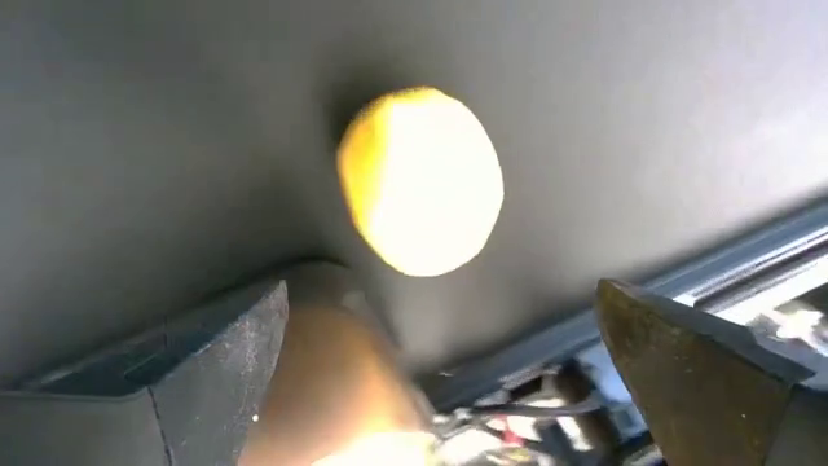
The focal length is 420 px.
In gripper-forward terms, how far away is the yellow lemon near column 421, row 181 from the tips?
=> about 3.5 centimeters
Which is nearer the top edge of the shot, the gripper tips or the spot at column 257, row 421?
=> the gripper tips
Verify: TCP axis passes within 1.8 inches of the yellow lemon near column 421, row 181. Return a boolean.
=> true
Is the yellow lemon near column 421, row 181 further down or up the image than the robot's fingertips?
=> up
